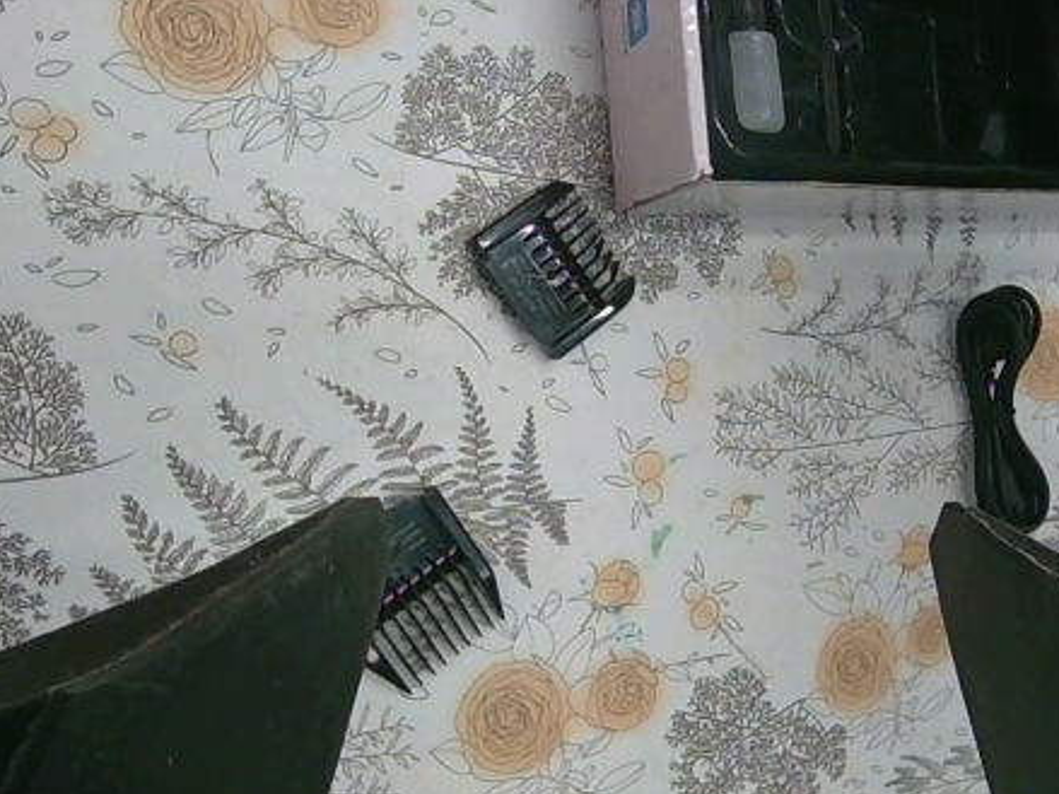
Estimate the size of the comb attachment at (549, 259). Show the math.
Real size: about 4.8 cm
Edge pixels: (513, 209), (597, 327)
Size in the image = sqrt((597 - 513)^2 + (327 - 209)^2) = 145 px
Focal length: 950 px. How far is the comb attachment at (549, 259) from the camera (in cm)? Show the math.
Depth = focal length * real size / size in the image = 950 * 4.8 / 145 = 31.4 cm
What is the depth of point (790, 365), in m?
0.37
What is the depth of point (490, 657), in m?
0.32
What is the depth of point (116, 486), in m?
0.27
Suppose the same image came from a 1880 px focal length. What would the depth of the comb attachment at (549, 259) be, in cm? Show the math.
Depth = focal length * real size / size in the image = 1880 * 4.8 / 145 = 62.2 cm
